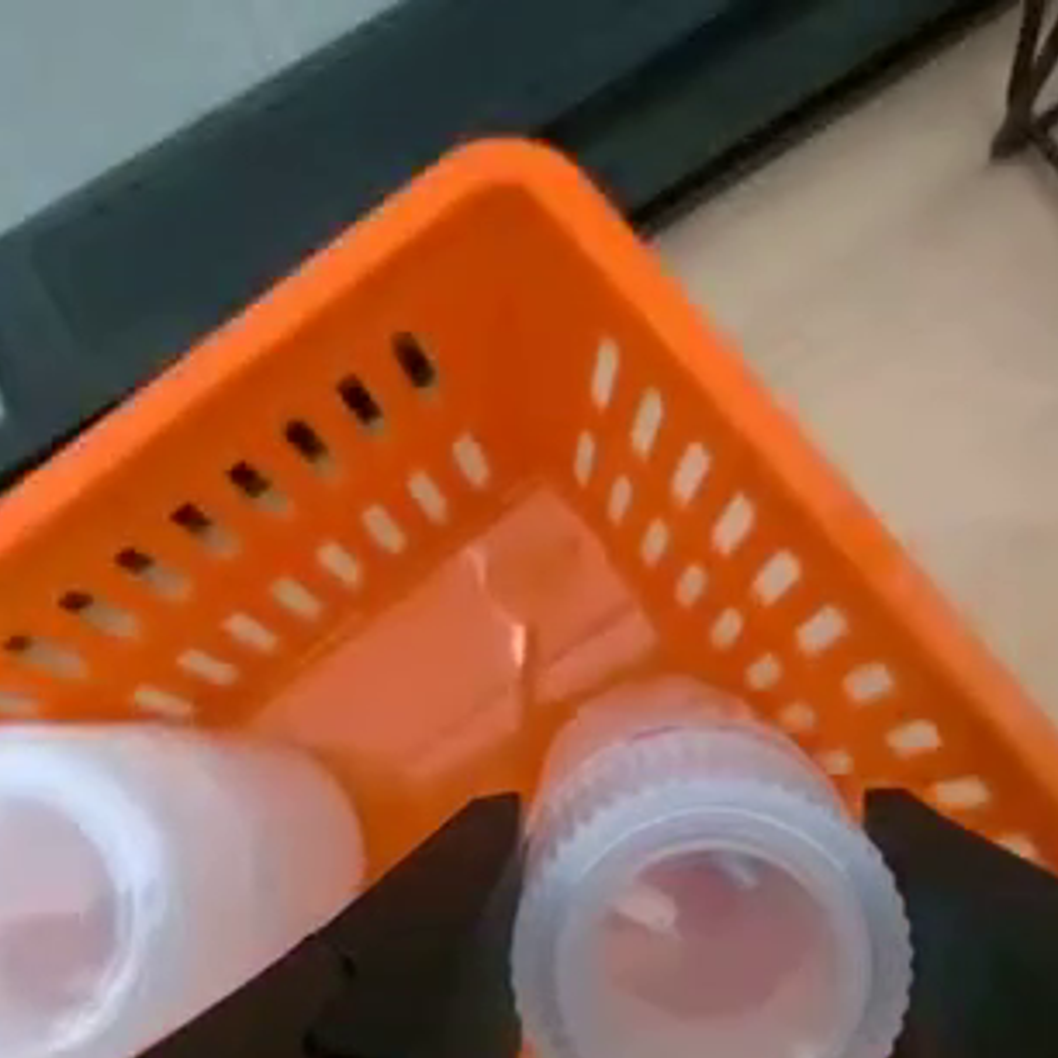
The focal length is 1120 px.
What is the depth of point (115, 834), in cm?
9.2
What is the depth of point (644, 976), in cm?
9.0
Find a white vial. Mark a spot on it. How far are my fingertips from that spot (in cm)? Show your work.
Where the fingertips would meet: at (691, 829), depth ≈ 11.0 cm
White vial: at (689, 942), depth ≈ 9.0 cm
Forward = object depth − fingertip depth = 9.0 − 11.0 = -2.0 cm
Right of the fingertips ≈ -0.2 cm
Down from the fingertips ≈ 0.6 cm
Distance = √(forward² + right² + down²) = √((-2.0)² + (-0.2)² + 0.6²) = 2.1 cm
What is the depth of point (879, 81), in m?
0.16
